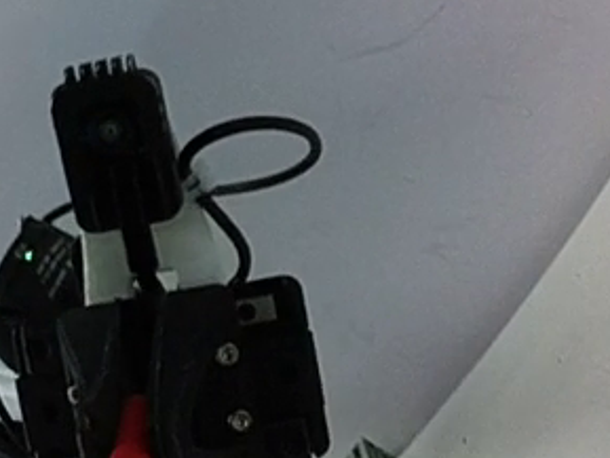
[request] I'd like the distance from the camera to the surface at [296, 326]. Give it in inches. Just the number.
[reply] 9.5
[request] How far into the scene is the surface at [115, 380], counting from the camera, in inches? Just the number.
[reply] 7.3
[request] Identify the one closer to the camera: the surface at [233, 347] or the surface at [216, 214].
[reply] surface at [233, 347]
